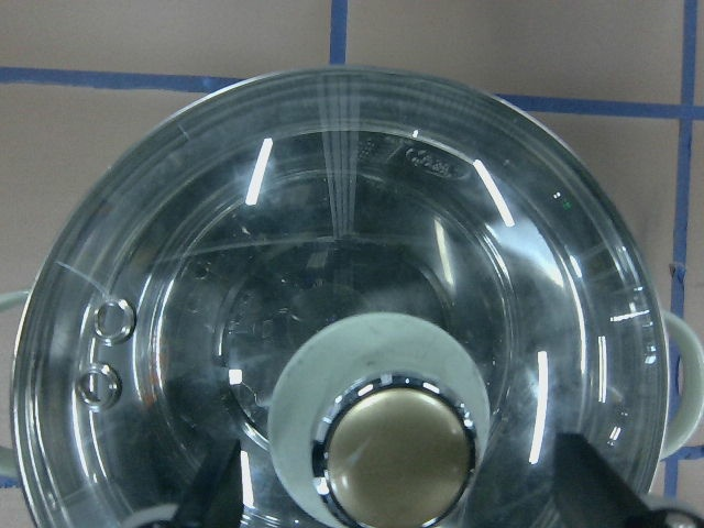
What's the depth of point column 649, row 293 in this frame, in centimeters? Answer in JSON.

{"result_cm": 18.9}

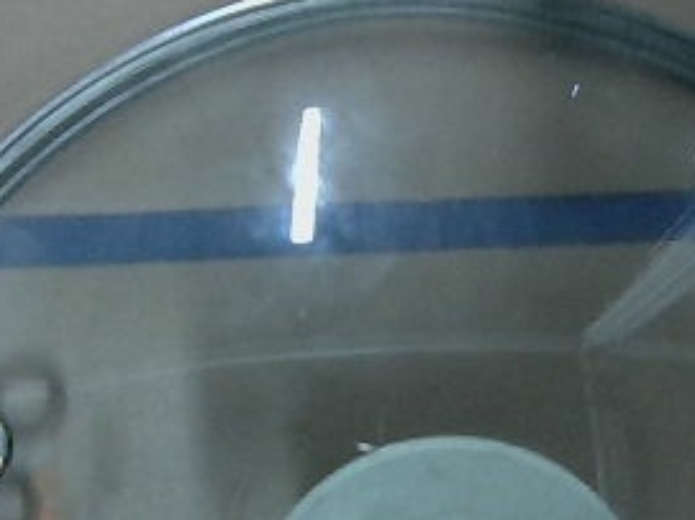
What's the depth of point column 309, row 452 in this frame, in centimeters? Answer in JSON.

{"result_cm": 23.1}

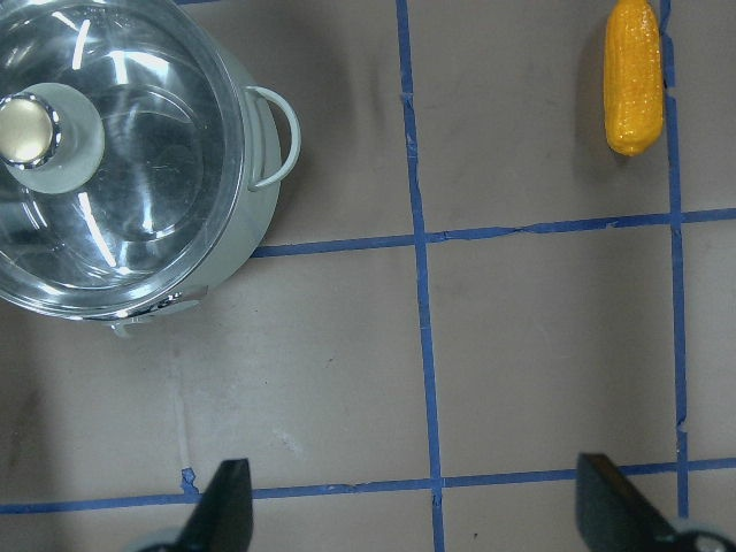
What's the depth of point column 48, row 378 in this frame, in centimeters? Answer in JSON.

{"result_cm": 52.6}

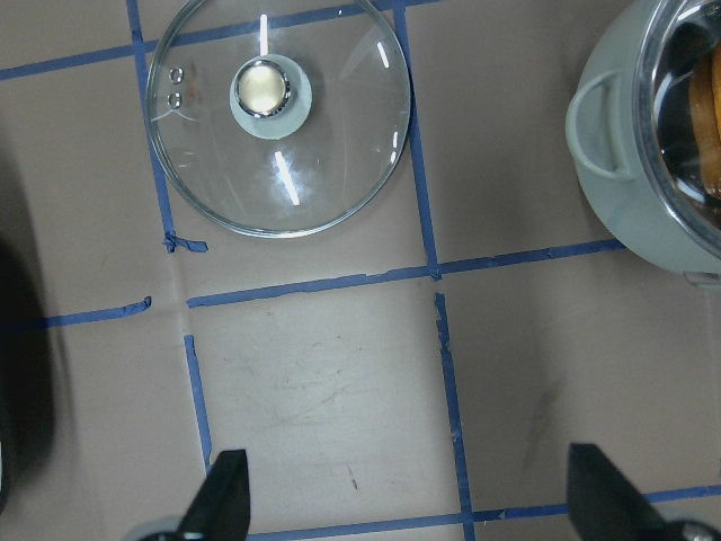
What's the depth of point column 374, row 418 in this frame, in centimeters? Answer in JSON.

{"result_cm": 49.3}

